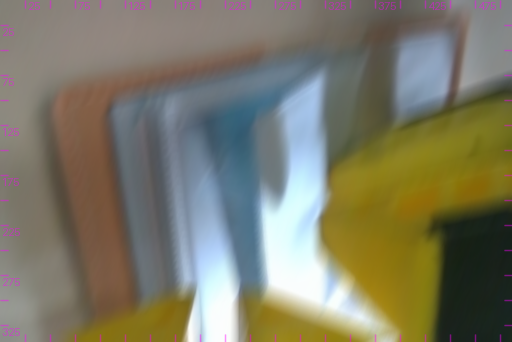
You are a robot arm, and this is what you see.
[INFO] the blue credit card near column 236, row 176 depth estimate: 0.115 m
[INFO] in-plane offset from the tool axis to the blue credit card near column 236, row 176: right: 0.005 m and up: 0.017 m
